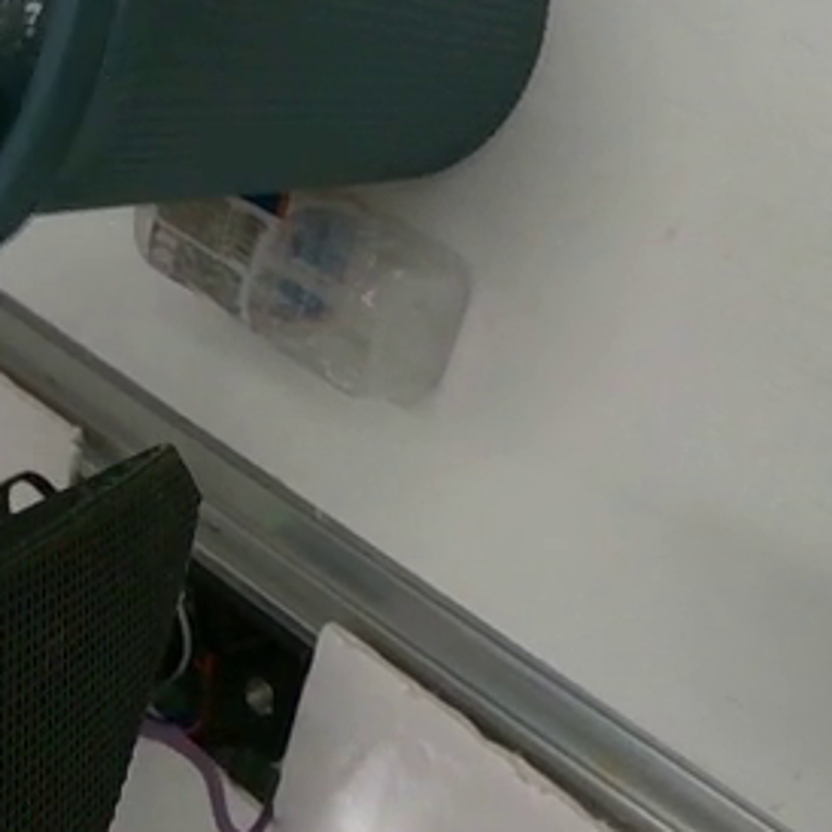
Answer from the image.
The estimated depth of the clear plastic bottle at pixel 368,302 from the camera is fifty-two centimetres.
